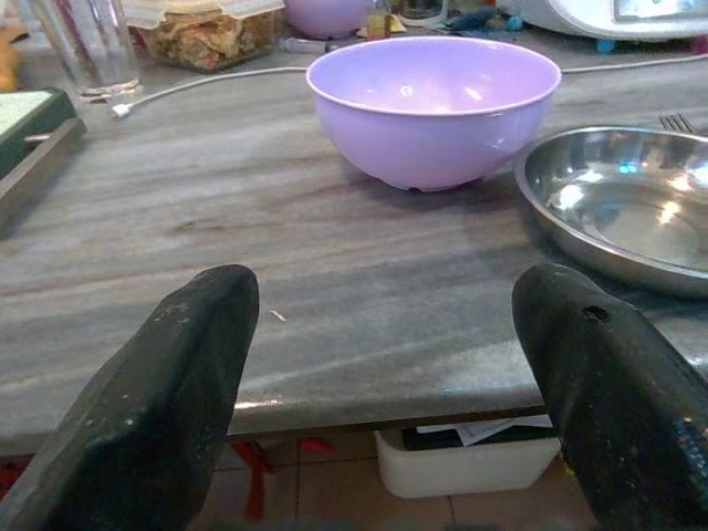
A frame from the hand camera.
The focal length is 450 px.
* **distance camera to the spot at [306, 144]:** 12.8in
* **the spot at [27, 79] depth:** 18.5in
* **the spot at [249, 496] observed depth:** 30.1in
